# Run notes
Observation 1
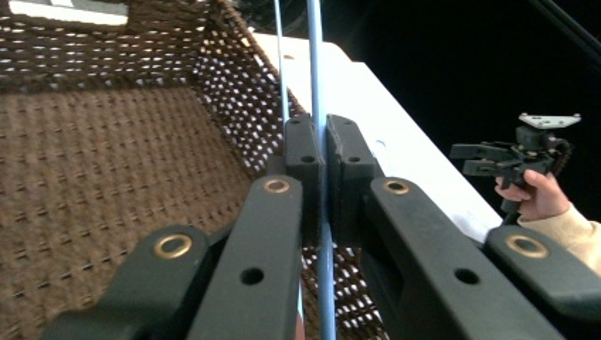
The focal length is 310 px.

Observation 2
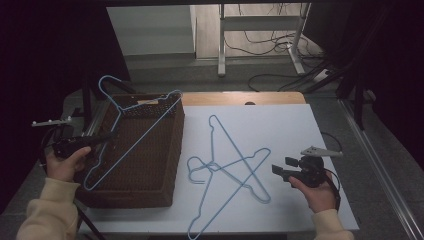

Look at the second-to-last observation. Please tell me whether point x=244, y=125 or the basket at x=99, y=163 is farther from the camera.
Point x=244, y=125

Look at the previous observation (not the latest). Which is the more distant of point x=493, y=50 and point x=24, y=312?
Point x=493, y=50

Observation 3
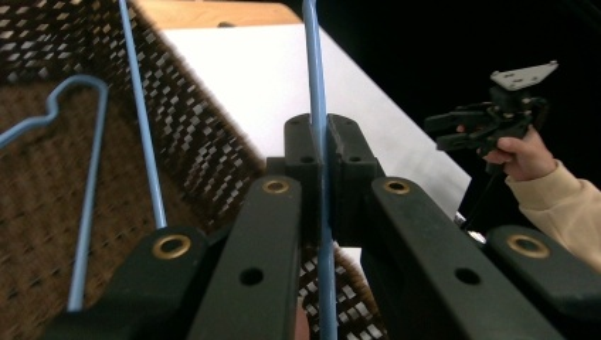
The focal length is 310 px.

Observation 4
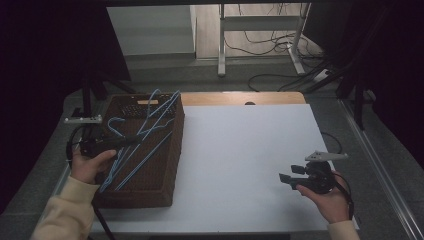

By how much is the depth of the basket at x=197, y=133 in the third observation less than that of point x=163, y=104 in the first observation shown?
10.7 cm

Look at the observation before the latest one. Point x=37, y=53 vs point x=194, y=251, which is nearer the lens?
Point x=194, y=251

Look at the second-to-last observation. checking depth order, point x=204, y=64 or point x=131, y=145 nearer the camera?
Point x=131, y=145

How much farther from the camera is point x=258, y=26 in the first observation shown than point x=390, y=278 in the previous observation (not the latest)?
199.4 cm

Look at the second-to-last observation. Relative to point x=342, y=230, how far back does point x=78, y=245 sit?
~13.7 cm

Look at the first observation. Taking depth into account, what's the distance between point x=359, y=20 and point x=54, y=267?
~156.2 cm

